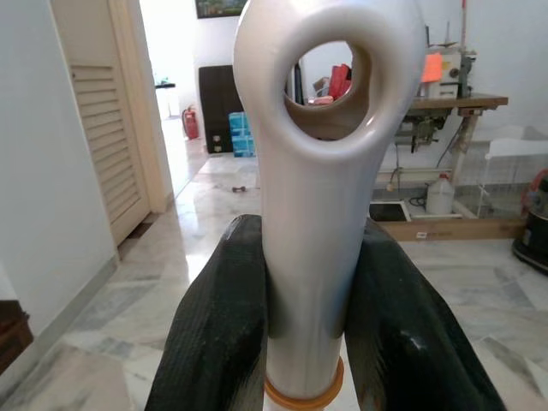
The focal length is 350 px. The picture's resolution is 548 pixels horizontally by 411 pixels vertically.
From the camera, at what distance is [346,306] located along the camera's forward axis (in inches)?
3.31

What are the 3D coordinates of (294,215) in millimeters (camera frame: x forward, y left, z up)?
(64, -3, -2)

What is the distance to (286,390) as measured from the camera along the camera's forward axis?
0.092m

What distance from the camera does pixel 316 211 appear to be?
0.063 meters

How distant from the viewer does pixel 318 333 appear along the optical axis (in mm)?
80

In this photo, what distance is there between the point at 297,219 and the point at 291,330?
29 mm

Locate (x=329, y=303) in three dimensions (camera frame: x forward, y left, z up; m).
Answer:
(0.075, -0.011, -0.021)

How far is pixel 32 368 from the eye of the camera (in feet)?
3.502

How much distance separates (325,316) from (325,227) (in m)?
0.026

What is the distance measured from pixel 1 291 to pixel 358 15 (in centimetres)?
129.8

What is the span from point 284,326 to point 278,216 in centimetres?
2.7

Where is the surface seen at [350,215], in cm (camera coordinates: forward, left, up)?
(6.8, -1.4, -0.2)

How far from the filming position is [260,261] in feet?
0.228

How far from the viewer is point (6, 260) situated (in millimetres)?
1005

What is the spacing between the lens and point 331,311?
0.078m

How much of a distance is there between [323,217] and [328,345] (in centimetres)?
4.2

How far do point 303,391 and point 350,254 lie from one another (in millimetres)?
46

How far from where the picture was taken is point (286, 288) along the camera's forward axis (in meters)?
0.071
